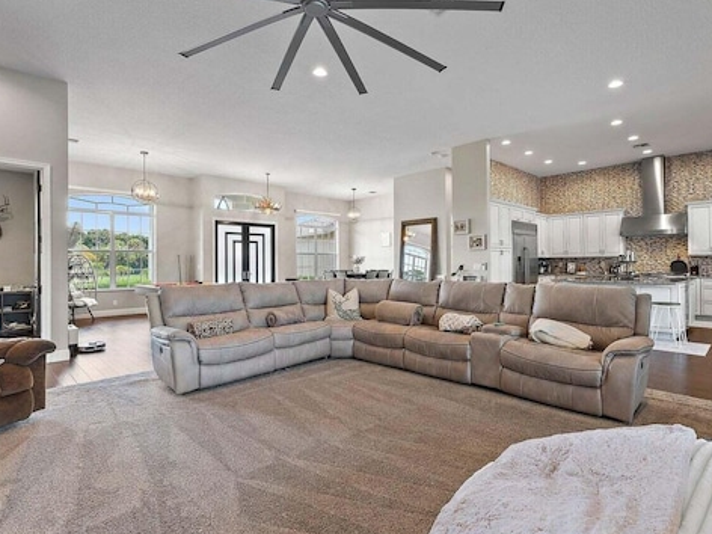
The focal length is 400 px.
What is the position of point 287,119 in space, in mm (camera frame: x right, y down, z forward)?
(-971, -2137, 5779)

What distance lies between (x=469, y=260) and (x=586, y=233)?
3.61 m

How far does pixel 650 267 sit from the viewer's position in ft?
26.6

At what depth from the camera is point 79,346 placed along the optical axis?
5.76m

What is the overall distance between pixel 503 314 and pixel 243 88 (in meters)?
3.97

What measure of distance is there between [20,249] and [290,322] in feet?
13.1

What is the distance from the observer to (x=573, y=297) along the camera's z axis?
3665mm

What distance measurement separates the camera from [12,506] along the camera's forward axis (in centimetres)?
211

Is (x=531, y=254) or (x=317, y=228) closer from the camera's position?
(x=531, y=254)

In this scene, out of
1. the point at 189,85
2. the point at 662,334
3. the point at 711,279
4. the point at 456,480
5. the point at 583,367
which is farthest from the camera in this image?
the point at 711,279

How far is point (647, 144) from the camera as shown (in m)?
6.81

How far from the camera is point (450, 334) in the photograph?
416 cm

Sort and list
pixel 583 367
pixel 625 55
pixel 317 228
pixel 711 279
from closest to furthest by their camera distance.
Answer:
pixel 583 367 → pixel 625 55 → pixel 711 279 → pixel 317 228

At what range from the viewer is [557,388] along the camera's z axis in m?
3.15

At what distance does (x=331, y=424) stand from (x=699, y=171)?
885 centimetres

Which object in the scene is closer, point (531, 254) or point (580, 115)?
point (580, 115)

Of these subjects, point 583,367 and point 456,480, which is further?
point 583,367

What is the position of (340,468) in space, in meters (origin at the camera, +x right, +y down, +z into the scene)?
(-0.08, 1.19, 2.35)

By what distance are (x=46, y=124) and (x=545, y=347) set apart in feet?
19.6

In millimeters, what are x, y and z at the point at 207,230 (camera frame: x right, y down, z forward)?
(-3457, -878, 9534)

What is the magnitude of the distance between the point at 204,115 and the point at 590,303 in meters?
5.37

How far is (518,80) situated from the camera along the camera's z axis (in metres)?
4.38

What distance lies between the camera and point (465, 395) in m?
3.52
